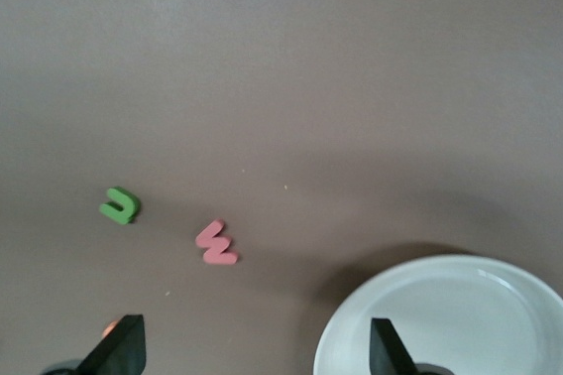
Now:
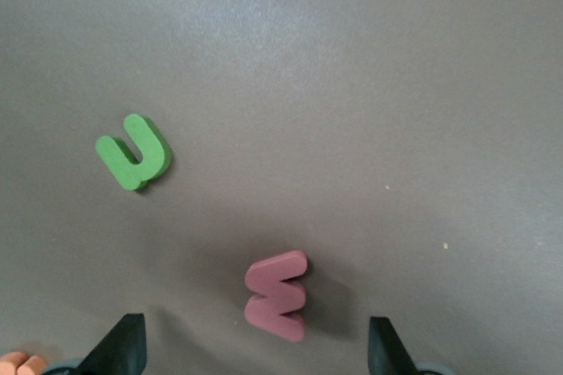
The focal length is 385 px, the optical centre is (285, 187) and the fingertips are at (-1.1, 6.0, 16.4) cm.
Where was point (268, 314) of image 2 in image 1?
[215, 255]
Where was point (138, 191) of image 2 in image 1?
[129, 222]
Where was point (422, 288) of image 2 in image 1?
[285, 212]
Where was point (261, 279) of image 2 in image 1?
[204, 240]
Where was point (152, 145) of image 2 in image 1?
[125, 199]
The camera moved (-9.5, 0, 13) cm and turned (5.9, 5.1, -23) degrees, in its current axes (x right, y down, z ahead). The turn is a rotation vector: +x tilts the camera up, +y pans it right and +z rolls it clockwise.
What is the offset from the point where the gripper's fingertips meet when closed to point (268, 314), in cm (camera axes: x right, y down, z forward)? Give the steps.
In image 1: (215, 255)
Lens distortion: small
Corrected for the turn = (215, 255) rotated by (-5.9, -5.1, 23) degrees = (148, 256)
Parallax in x = 148 - 268 = -120 px
Pixels from centre = 148 - 285 = -137 px
Depth = (focal length * move right - pixels from centre * move ahead) / parallax = (385 * (-9.5) - (-137) * 13) / (-120) = (-3657.5 - (-1781)) / (-120) = -1876.5 / (-120) = 15.6 cm
Right of the camera = (x - centre x) * depth / focal length = (268 - 285) * 15.6 / 385 = -0.7 cm
Down from the camera = (y - centre y) * depth / focal length = (314 - 187) * 15.6 / 385 = 5.1 cm
From the fingertips = (right, down, depth) - fingertips = (-0.7, 5.1, 15.6) - (-1.1, 6.0, 16.4) = (0.4, -0.9, -0.8) cm
Between the fingers? yes
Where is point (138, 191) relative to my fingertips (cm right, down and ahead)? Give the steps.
In image 1: (129, 222)
Lens distortion: small
Corrected for the turn = (129, 222) rotated by (-5.9, -5.1, 23) degrees = (78, 189)
Parallax in x = 78 - 138 = -60 px
Pixels from centre = 78 - 285 = -207 px
Depth = (focal length * move right - pixels from centre * move ahead) / parallax = (385 * (-9.5) - (-207) * 13) / (-60) = (-3657.5 - (-2691)) / (-60) = -966.5 / (-60) = 16.1 cm
Right of the camera = (x - centre x) * depth / focal length = (138 - 285) * 16.1 / 385 = -6.1 cm
Down from the camera = (y - centre y) * depth / focal length = (191 - 187) * 16.1 / 385 = 0.2 cm
From the fingertips = (right, down, depth) - fingertips = (-6.1, 0.2, 16.1) - (-1.1, 6.0, 16.4) = (-5.0, -5.8, -0.3) cm
Between the fingers? no
